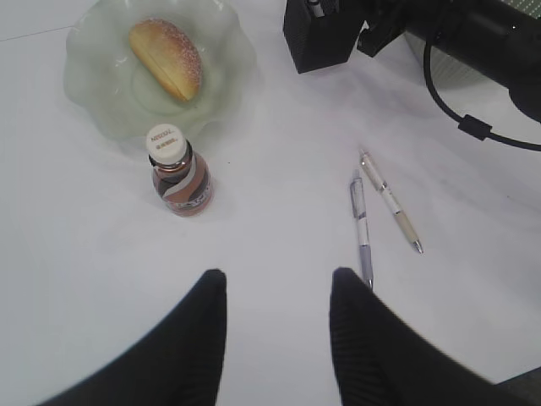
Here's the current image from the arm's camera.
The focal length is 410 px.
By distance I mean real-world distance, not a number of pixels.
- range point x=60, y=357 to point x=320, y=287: 11.3 in
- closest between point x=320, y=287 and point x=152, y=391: point x=152, y=391
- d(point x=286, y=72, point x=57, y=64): 11.6 in
